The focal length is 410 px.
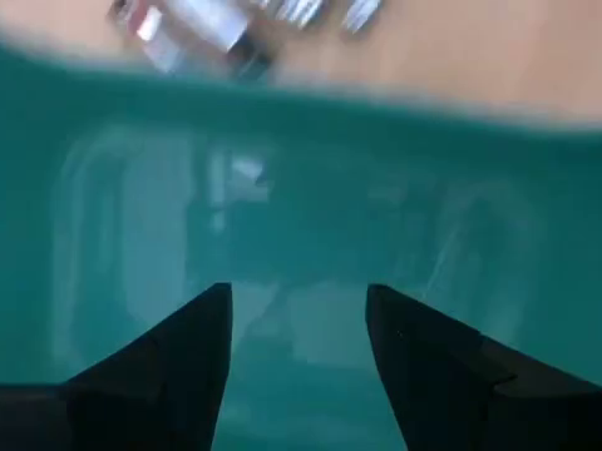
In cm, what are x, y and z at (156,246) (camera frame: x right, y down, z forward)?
(-5.6, 0.8, 15.2)

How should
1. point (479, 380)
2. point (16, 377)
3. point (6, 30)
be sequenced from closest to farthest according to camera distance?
point (479, 380) < point (6, 30) < point (16, 377)

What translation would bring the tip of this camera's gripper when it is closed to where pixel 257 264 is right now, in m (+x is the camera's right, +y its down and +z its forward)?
(-0.018, -0.005, 0.044)

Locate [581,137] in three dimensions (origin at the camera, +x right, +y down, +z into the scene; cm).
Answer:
(9.6, -3.0, 14.6)

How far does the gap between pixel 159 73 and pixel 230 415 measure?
137 millimetres

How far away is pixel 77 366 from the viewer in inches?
6.36

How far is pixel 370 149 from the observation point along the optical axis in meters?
0.15

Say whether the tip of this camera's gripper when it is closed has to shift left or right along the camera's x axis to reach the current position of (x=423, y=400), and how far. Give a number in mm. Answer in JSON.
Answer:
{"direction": "right", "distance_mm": 21}

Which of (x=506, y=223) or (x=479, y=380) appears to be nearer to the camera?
(x=479, y=380)

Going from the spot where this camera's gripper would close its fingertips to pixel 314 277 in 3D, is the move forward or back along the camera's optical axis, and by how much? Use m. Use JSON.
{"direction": "forward", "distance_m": 0.045}

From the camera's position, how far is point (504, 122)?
14.5 centimetres

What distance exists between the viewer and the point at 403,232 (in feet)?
0.50

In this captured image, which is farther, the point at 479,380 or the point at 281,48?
the point at 281,48

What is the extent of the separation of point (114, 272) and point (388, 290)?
0.11 m

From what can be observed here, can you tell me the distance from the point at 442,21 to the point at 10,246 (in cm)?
17.8

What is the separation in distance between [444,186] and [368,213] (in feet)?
0.09

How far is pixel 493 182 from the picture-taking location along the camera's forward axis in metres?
0.15

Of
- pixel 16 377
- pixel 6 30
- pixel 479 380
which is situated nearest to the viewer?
pixel 479 380

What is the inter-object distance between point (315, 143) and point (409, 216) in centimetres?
4.3

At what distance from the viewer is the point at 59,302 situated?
155mm

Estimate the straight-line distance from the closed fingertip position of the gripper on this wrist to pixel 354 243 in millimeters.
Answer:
48

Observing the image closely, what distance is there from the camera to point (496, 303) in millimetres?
158

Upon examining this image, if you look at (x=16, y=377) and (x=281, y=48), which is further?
(x=16, y=377)

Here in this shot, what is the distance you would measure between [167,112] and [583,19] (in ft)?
0.47

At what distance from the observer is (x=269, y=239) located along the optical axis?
15.2 centimetres

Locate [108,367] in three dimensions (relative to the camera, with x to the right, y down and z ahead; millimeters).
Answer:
(-29, 21, 58)

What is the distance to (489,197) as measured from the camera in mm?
150
